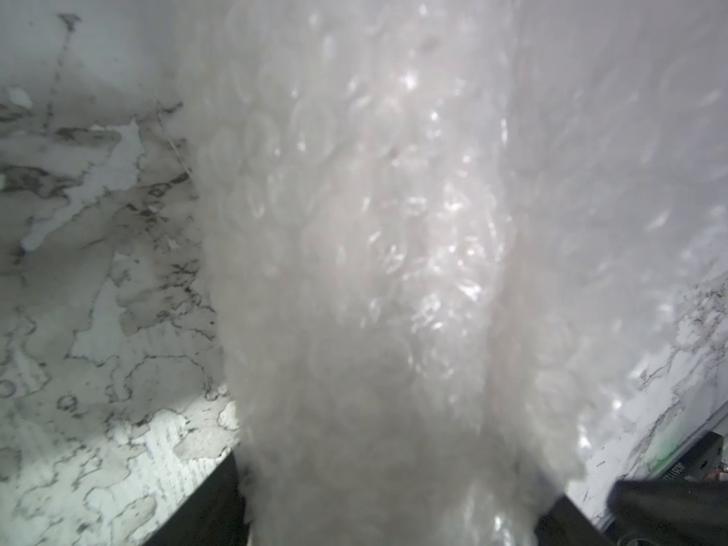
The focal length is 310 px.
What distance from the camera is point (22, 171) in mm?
85

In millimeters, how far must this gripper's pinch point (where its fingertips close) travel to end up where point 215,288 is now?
71

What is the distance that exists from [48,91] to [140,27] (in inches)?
1.18

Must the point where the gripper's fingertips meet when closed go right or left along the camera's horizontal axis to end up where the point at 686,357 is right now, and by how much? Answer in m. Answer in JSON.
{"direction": "right", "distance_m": 0.307}

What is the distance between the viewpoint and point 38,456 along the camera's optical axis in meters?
0.096

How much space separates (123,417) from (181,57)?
111 millimetres

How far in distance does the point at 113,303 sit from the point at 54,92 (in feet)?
0.188

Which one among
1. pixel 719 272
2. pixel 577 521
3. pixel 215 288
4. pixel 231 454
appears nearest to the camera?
pixel 577 521

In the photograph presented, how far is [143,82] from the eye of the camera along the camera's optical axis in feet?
0.305

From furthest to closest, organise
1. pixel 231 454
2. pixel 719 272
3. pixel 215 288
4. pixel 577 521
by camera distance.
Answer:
pixel 719 272 → pixel 215 288 → pixel 231 454 → pixel 577 521

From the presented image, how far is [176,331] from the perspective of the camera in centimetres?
10.6

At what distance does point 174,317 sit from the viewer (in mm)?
106

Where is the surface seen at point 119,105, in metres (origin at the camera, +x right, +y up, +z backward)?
(-0.072, 0.046, -0.092)

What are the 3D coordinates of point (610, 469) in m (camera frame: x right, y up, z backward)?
(0.213, -0.159, -0.257)

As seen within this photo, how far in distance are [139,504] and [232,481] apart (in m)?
0.066

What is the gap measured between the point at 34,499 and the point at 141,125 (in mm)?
116

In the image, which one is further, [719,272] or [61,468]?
[719,272]

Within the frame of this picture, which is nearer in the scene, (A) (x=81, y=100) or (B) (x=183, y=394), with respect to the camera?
(A) (x=81, y=100)

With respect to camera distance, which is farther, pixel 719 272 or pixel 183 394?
pixel 719 272

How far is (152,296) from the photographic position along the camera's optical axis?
4.02 inches

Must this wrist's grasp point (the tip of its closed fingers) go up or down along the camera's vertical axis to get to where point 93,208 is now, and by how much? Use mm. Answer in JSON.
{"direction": "up", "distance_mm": 70}

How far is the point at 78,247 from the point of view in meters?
0.092

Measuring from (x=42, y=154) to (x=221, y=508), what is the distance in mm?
101

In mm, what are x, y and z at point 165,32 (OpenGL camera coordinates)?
(-60, 68, -93)

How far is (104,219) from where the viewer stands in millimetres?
94

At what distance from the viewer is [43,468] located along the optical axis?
0.097 metres

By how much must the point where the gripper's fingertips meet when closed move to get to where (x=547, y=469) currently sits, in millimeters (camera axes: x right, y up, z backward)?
(71, -21, -23)
